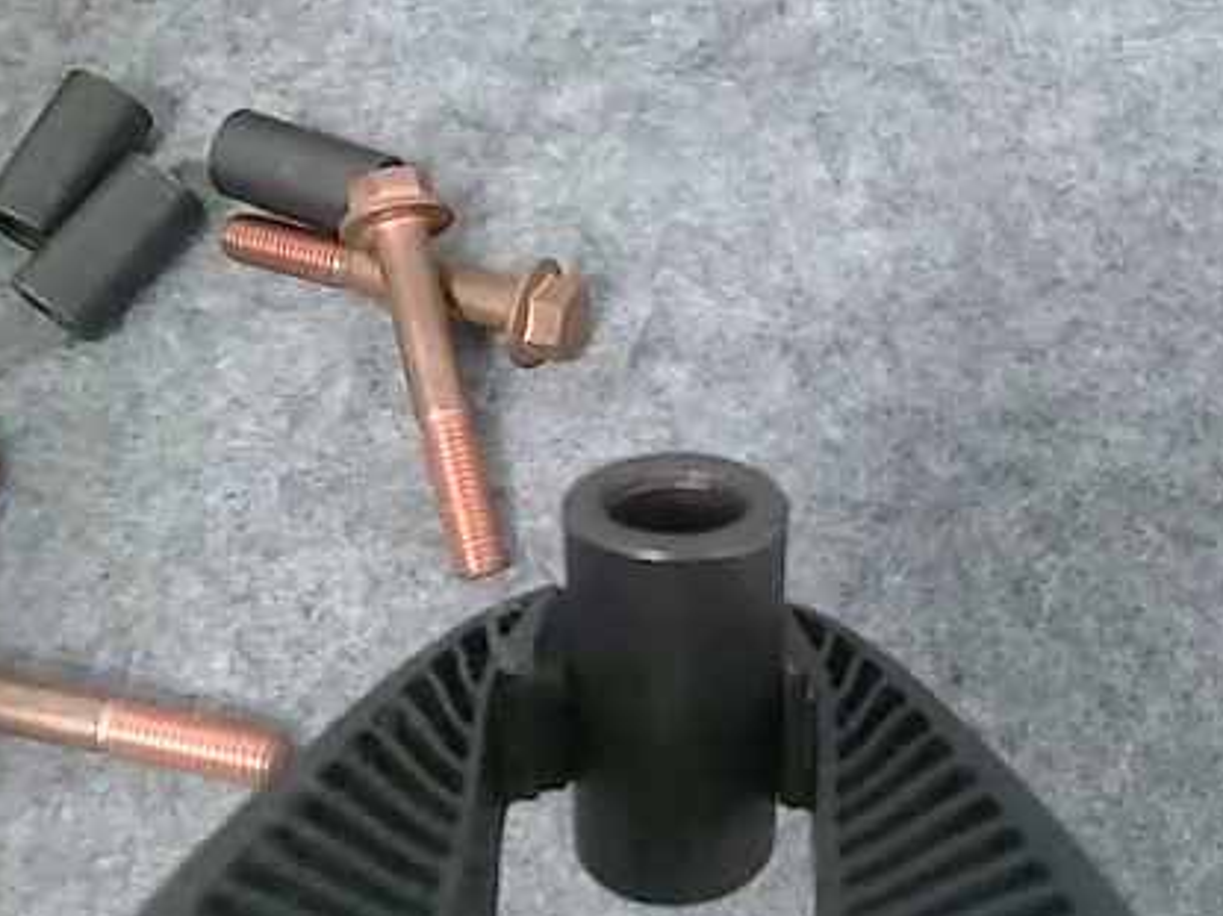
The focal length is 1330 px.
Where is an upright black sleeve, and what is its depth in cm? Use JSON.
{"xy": [673, 546], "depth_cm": 11.5}
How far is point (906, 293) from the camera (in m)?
0.254
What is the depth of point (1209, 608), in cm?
22.8
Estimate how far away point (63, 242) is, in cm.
24.9
